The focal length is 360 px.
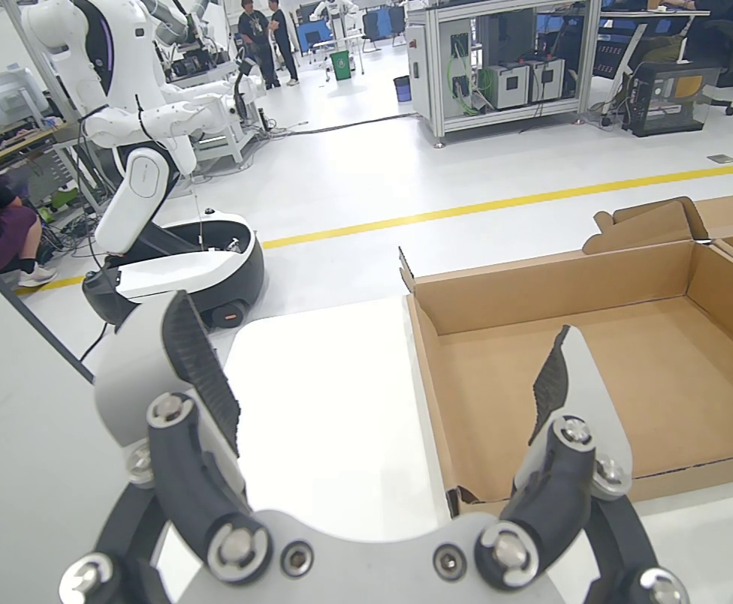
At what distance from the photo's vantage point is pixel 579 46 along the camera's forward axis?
266.8 centimetres

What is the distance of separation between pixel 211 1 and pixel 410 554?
5219 mm

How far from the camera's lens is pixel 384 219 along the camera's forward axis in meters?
2.159

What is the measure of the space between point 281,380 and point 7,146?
4.295 m

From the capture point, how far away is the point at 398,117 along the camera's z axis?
12.206 feet

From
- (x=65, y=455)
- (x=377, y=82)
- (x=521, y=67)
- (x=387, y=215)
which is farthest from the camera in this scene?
(x=377, y=82)

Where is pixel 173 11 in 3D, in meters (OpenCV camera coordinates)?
(-1.596, -2.395, 2.872)

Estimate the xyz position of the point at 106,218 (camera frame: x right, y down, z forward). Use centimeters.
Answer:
(-101.6, -32.6, 138.5)

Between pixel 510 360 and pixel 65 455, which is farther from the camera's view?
pixel 65 455

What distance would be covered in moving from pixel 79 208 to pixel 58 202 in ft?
0.800

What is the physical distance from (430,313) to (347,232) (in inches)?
69.23

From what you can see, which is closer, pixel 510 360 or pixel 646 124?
pixel 510 360

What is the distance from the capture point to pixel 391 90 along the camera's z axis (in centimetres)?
464.9

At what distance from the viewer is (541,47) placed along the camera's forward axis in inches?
125.35

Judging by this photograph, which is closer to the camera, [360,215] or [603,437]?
[603,437]

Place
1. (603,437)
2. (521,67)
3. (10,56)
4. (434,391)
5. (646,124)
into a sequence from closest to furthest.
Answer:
1. (603,437)
2. (434,391)
3. (646,124)
4. (521,67)
5. (10,56)

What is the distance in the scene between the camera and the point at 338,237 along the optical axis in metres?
2.078

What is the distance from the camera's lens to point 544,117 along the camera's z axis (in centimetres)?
301.5

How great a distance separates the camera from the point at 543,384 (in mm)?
107

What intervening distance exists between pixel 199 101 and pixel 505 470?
48.25 inches

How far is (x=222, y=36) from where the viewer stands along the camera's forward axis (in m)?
4.137

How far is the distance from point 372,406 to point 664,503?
0.818ft

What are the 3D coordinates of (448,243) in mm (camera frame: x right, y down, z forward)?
(423, -301, 1848)
